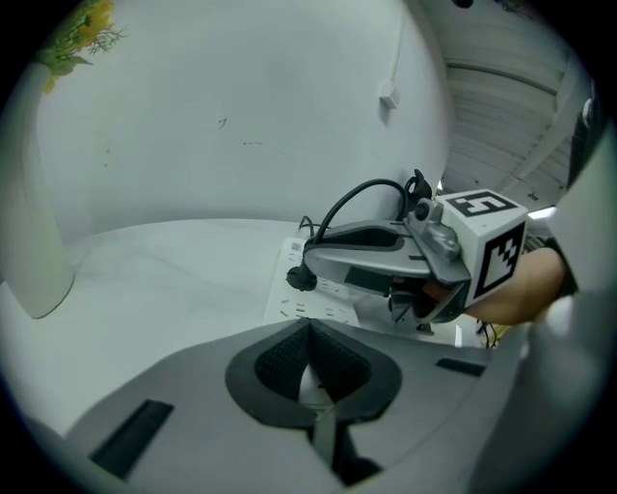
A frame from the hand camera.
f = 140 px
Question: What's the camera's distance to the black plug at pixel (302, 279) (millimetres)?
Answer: 150 millimetres

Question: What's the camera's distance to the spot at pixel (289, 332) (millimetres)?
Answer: 85 millimetres

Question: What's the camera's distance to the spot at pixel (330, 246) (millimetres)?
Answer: 127 millimetres

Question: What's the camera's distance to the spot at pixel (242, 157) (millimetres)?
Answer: 285 millimetres

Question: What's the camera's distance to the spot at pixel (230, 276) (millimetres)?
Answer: 175 millimetres

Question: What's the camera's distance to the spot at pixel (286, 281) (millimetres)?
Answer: 154 millimetres

